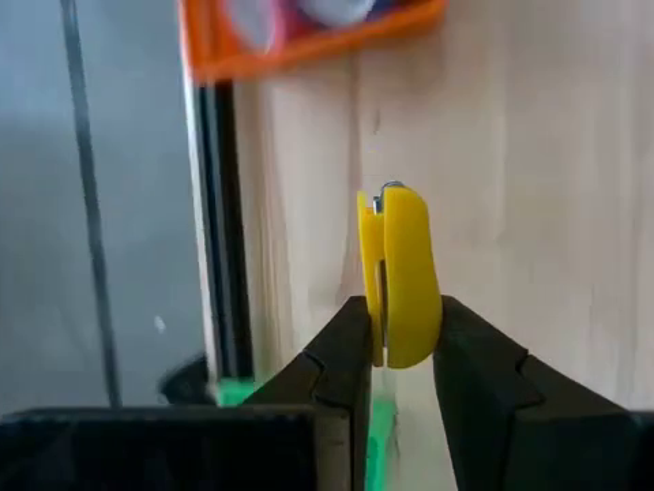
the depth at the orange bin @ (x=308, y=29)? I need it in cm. I'd estimate 24.2cm.
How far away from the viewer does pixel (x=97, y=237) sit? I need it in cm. 168.7cm.
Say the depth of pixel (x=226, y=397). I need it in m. That's 0.284m.
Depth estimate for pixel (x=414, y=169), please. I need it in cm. Roughly 26.6cm.
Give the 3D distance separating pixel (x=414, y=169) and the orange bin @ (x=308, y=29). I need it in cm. I get 9.9cm.
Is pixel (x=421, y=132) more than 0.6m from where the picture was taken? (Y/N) N.
